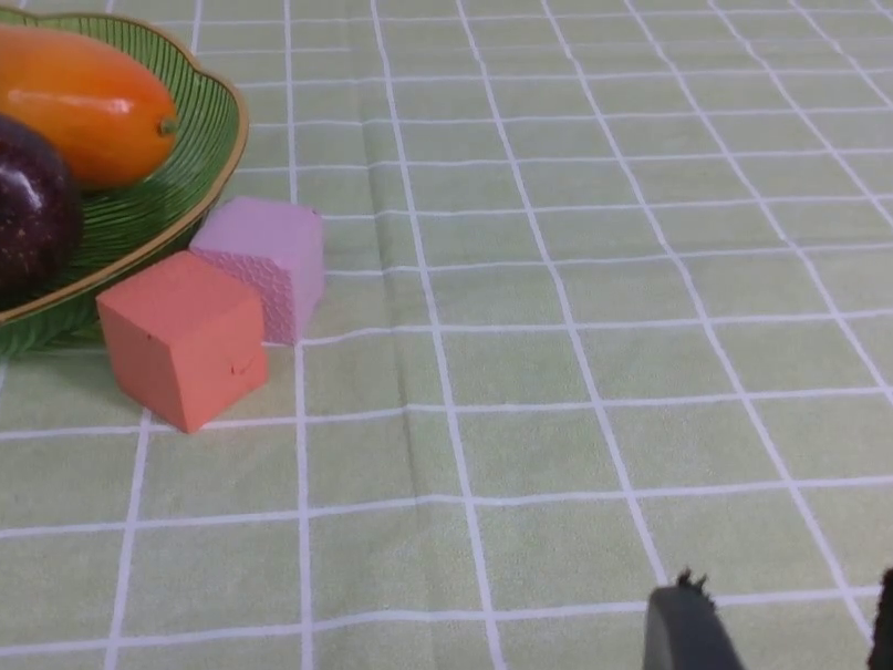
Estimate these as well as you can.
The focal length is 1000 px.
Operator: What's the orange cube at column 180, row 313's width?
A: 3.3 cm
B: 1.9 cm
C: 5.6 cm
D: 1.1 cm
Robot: C
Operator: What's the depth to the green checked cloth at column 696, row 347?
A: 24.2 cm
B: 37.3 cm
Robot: B
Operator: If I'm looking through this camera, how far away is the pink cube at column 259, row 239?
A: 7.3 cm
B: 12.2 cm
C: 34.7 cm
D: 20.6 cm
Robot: C
